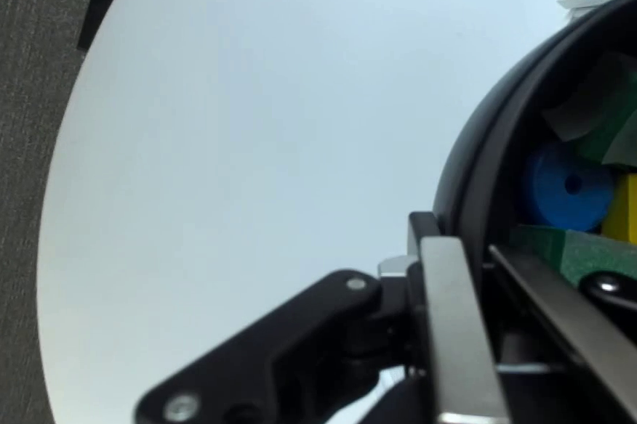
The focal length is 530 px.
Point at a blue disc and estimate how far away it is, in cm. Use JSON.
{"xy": [567, 182], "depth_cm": 18.6}
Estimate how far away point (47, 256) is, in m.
0.397
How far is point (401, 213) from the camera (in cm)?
42.6
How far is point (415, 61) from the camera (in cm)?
40.0
